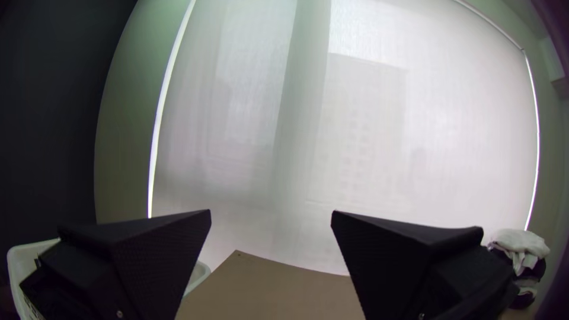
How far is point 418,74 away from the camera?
0.507 metres

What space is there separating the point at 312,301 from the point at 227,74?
74.0 centimetres

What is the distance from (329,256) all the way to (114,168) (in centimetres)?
105.6

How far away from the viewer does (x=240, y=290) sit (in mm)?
428

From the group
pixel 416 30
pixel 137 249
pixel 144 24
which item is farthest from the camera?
pixel 144 24

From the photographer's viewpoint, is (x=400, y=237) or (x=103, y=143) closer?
(x=400, y=237)

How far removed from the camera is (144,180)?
2.504 ft

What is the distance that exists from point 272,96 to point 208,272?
559 millimetres

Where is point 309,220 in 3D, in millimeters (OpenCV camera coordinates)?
(124, 179, 626)

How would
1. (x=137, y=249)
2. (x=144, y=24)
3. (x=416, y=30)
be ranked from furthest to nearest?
1. (x=144, y=24)
2. (x=416, y=30)
3. (x=137, y=249)

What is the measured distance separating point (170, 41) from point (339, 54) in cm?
70.9

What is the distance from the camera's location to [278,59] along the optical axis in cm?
61.7

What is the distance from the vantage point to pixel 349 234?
0.284 ft

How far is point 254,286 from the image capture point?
456 millimetres

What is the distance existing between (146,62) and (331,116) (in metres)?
0.857

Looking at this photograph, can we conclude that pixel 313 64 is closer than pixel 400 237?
No

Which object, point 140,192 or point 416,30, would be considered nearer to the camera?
point 416,30

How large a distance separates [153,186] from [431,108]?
1096 millimetres

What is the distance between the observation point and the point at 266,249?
0.662 m

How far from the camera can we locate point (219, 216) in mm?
692

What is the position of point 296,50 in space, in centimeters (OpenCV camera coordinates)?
(8.6, -37.8, 60.2)

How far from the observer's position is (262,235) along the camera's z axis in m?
0.662

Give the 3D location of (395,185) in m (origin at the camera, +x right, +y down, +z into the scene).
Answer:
(0.394, 0.068, 0.558)
